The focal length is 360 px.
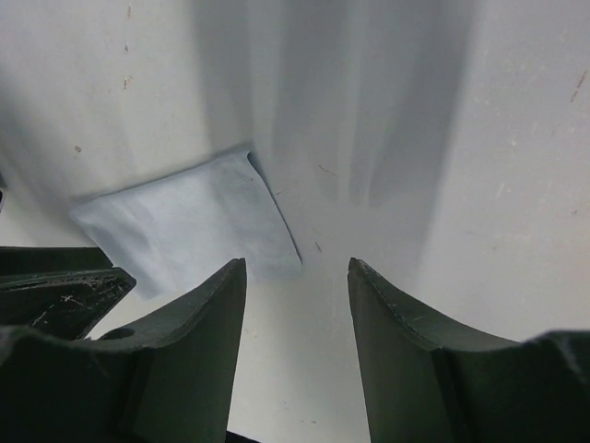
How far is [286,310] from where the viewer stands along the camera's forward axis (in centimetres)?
21.0

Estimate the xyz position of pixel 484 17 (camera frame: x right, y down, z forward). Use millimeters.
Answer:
(58, -64, 112)

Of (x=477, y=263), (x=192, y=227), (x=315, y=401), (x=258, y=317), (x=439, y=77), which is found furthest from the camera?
(x=315, y=401)

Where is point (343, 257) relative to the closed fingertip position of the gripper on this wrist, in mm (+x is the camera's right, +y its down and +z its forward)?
(23, 0, 28)

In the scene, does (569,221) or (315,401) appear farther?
(315,401)

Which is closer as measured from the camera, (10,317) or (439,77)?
(439,77)

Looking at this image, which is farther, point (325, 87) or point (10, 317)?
point (10, 317)

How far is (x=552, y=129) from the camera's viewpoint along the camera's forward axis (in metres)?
0.120

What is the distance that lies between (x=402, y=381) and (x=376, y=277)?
0.159 feet

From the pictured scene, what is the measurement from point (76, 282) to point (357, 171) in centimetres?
14.9

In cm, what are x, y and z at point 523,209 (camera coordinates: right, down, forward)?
(8.6, -0.5, 13.7)

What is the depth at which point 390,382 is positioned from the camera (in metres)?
0.082

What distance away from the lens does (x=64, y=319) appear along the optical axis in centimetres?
18.1

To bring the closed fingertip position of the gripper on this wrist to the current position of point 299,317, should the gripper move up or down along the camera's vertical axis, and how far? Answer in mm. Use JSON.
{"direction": "down", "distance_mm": 37}

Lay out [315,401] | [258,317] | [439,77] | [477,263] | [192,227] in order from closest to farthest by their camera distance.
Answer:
[439,77], [477,263], [192,227], [258,317], [315,401]

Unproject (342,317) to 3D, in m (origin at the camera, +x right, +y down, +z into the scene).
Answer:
(0.024, 0.051, 0.197)

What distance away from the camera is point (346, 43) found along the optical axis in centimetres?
12.9

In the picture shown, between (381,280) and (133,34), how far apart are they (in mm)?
145

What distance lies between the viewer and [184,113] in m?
0.165

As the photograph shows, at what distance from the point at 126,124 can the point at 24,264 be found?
0.343 feet

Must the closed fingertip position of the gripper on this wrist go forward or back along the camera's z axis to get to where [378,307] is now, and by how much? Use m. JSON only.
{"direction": "back", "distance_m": 0.056}

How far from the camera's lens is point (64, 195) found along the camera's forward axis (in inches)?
8.82

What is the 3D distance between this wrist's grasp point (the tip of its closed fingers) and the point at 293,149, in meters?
0.050

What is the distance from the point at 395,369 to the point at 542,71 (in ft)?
0.344

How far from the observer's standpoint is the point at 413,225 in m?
0.156

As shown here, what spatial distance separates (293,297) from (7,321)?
0.449 ft

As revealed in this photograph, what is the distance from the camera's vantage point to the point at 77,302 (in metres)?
0.183
